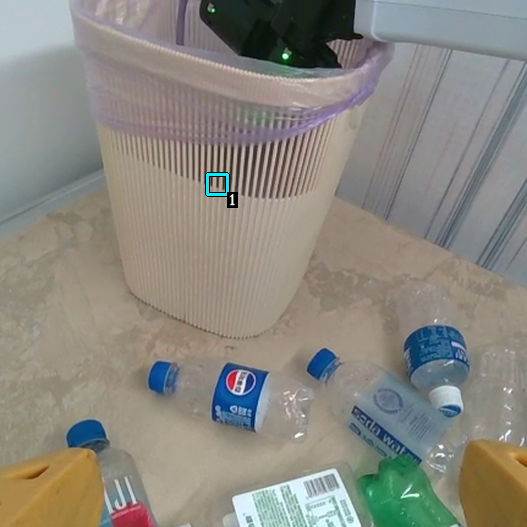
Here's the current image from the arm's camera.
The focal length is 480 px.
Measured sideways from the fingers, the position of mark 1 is 0.049 m to the left.
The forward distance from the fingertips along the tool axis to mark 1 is 0.321 m.
